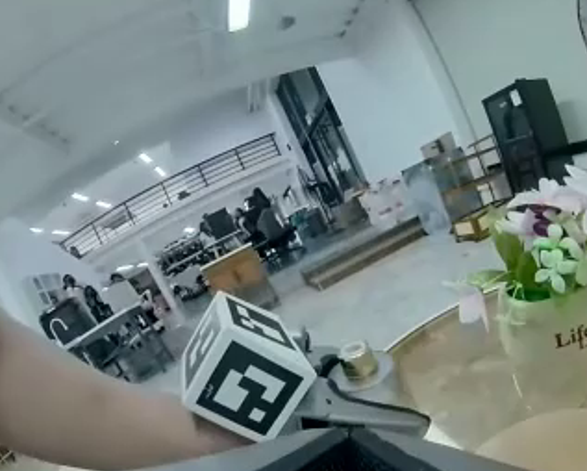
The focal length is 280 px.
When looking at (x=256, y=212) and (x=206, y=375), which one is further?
(x=256, y=212)

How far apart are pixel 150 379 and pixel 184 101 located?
334.5 centimetres

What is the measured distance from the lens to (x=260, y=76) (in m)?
3.62

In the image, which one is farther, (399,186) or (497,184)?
(399,186)

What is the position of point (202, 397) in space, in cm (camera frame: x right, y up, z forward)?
(-6.3, -10.1, 16.1)

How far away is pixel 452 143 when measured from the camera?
9.221 ft

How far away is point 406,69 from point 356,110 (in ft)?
4.68

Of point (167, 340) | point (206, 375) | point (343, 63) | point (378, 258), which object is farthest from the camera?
point (343, 63)

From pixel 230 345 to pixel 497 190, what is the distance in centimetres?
308.2

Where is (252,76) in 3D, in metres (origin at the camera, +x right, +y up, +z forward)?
(-0.573, 2.064, 3.596)

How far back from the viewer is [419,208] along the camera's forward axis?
10.004 ft

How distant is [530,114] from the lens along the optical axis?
1.49 metres

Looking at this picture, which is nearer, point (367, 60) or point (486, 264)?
point (486, 264)

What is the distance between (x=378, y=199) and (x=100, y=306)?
447.4 centimetres

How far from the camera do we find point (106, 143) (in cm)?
332.9

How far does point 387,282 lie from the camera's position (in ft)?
6.99

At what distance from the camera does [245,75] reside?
3.57 meters

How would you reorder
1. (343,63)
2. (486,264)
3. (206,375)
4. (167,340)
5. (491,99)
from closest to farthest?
(206,375) < (486,264) < (491,99) < (167,340) < (343,63)

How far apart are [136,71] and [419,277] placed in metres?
3.44

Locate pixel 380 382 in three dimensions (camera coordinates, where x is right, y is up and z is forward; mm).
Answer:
(68, -118, 196)

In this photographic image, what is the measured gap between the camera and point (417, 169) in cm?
282.0

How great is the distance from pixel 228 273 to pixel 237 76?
2.49 m

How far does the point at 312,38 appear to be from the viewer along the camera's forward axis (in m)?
3.59
